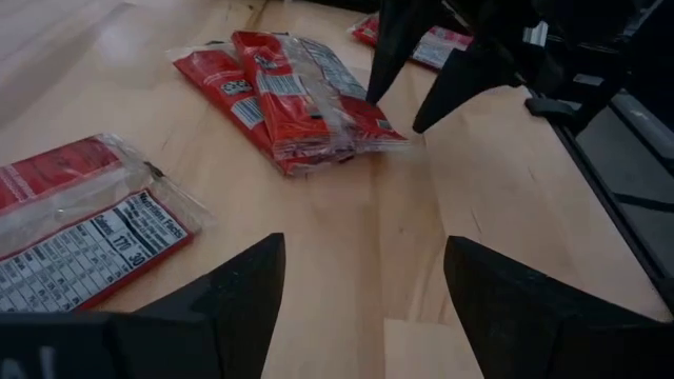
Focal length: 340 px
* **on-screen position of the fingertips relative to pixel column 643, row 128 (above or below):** Below.
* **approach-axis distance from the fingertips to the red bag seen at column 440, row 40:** 37cm.
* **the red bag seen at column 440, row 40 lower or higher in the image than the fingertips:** Higher.
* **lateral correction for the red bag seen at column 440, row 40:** Right.
